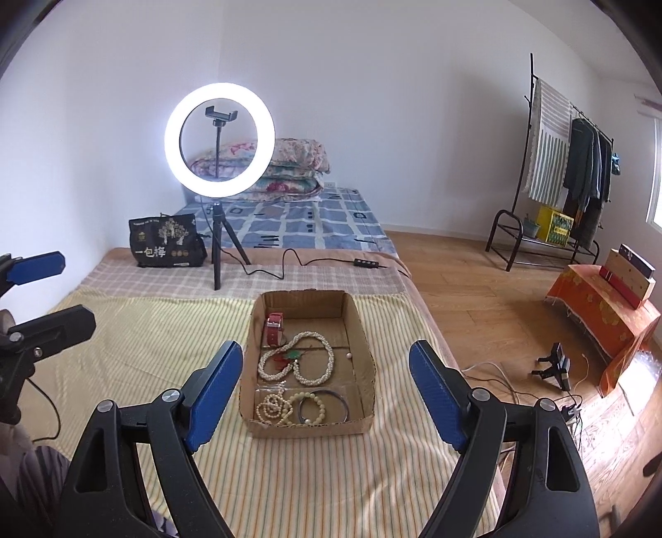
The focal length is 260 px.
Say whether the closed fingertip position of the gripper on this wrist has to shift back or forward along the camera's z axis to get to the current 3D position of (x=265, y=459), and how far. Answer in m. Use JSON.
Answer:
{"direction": "forward", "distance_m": 0.122}

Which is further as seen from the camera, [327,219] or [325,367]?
[327,219]

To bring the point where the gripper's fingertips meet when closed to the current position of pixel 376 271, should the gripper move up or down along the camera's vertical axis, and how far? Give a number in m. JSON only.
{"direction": "up", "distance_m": 0.047}

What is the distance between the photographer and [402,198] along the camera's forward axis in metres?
1.760

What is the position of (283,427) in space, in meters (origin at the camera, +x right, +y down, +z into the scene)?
(-0.047, 0.170, 0.245)

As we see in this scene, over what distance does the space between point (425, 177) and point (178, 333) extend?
1.811 meters

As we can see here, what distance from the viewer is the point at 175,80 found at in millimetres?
795

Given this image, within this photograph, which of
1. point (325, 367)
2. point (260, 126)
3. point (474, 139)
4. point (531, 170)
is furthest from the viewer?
point (474, 139)

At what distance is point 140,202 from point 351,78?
1437mm

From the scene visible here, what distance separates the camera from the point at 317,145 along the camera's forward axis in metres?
1.307

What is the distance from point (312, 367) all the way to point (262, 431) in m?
0.145

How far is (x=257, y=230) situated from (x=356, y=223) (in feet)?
1.371

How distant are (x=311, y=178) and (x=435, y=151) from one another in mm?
1007

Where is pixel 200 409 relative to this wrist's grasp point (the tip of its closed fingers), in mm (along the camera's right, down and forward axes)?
(-43, 8, -61)

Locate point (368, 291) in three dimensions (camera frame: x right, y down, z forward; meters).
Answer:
(0.101, 0.038, 0.594)

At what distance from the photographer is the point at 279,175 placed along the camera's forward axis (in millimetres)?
1200

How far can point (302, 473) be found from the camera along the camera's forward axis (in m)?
0.242

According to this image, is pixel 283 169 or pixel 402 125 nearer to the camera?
pixel 283 169

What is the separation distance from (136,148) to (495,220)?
7.341 feet

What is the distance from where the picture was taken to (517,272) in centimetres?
145.9

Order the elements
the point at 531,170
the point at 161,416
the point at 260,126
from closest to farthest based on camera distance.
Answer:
the point at 161,416
the point at 260,126
the point at 531,170

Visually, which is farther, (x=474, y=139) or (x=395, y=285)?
(x=474, y=139)

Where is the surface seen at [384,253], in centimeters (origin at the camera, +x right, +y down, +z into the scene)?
(18.3, -6.6, 77.6)

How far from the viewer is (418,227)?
1.880 meters

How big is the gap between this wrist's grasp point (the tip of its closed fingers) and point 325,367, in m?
0.282

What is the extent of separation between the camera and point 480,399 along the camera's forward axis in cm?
6.7

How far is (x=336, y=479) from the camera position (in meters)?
0.235
